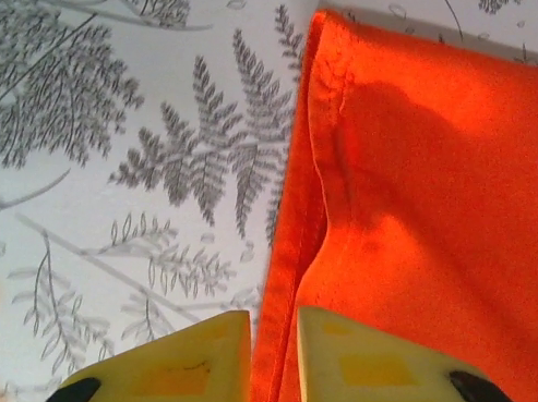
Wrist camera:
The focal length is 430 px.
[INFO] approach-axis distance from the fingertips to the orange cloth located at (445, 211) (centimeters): 8.8
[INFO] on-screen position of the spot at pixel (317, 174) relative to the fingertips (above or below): above
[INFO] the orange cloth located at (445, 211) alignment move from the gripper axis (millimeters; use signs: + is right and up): (75, -22)
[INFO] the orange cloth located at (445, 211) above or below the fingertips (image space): above
